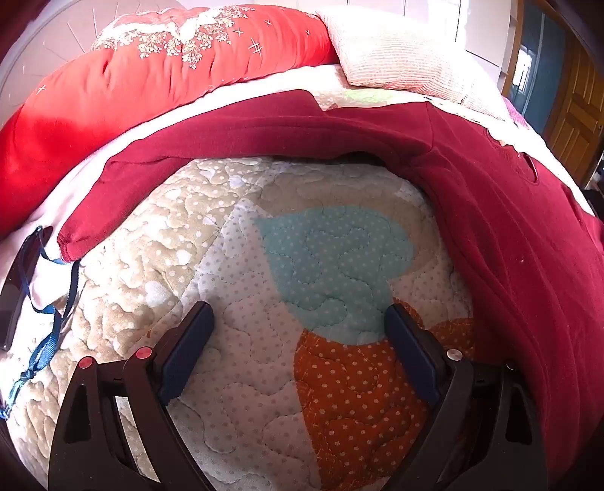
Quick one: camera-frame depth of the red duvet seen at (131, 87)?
19.2 centimeters
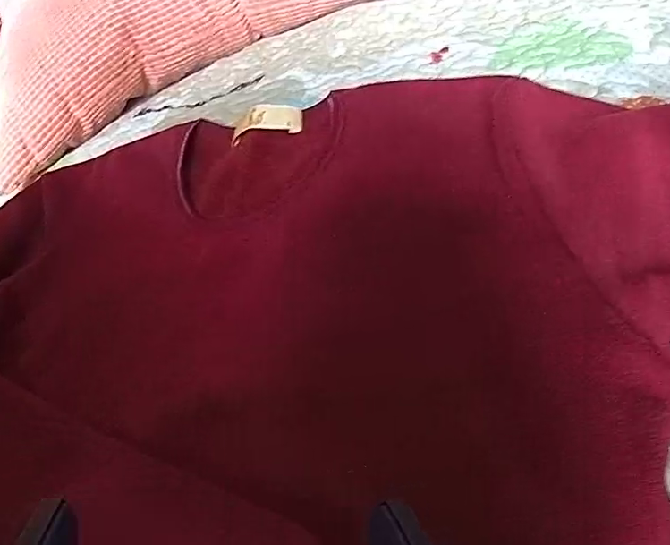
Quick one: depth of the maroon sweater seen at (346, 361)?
19.0 centimeters
